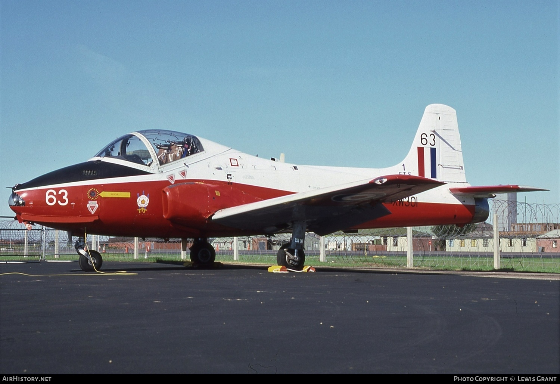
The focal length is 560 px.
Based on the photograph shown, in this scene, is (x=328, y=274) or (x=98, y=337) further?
(x=328, y=274)

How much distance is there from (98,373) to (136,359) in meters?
0.40

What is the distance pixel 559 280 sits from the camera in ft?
40.2

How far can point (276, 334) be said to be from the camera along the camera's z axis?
4863 mm

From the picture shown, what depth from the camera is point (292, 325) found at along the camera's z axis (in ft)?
17.5

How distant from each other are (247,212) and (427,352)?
1039cm

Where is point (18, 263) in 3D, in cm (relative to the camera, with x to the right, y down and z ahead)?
(-963, 262, 2048)

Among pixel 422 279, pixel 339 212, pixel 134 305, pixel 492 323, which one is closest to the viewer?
pixel 492 323

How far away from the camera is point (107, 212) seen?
545 inches

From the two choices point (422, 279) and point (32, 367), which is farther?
point (422, 279)

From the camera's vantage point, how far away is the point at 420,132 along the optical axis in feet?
62.5

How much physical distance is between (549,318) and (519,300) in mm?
1842

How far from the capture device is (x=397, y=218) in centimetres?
1752

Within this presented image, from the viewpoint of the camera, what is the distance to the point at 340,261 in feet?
83.1

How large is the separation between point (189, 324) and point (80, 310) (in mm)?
1635

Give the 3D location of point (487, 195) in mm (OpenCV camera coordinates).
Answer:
(6702, 115, 18000)

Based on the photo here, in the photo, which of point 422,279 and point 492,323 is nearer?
point 492,323

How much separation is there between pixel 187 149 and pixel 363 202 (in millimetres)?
5060

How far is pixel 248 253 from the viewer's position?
1500 inches

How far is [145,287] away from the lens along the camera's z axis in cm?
933

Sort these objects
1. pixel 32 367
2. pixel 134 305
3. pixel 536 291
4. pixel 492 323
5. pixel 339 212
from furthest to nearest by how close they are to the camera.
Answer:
pixel 339 212, pixel 536 291, pixel 134 305, pixel 492 323, pixel 32 367

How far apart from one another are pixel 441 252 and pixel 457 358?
1620 inches

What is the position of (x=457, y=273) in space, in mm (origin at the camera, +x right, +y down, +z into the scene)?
(4853, 2245, 15258)
